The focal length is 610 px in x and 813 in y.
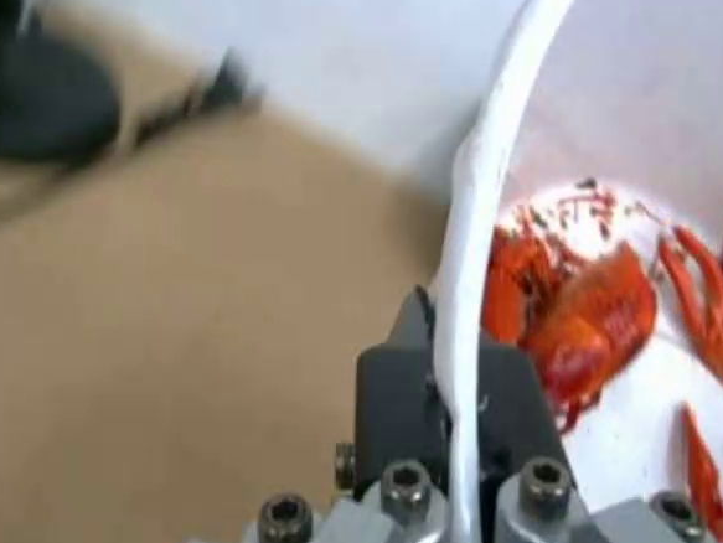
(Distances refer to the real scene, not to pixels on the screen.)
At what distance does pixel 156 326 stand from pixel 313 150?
26.2 centimetres

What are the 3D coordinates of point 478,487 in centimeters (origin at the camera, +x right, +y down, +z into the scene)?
(2.1, 2.9, 10.5)

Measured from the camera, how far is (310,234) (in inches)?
20.57

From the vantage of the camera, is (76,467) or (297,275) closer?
(76,467)

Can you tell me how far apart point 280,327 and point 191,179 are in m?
0.15

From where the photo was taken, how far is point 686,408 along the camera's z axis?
20.4cm

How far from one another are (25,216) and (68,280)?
5.7 cm

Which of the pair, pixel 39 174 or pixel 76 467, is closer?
pixel 76 467

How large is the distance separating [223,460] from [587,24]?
0.26 meters

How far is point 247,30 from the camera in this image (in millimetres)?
596

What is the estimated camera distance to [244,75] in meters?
0.61

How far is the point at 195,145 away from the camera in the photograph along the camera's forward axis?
1.814 feet

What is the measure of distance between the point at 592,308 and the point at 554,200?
0.03m

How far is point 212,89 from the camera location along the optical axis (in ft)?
1.95

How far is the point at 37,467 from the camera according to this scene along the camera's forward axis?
0.31 metres

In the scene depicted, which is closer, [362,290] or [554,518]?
[554,518]

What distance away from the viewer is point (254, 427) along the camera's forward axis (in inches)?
14.57

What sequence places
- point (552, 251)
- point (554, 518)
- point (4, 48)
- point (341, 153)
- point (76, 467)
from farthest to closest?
point (341, 153)
point (4, 48)
point (76, 467)
point (552, 251)
point (554, 518)

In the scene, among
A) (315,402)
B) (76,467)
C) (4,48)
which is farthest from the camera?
(4,48)

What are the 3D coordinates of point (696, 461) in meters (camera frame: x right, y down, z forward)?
(0.114, 0.049, 0.198)

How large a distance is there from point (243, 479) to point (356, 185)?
0.31 metres

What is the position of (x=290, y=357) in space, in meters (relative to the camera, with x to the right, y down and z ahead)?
(-0.050, 0.045, 0.418)

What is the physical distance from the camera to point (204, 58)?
0.62 m
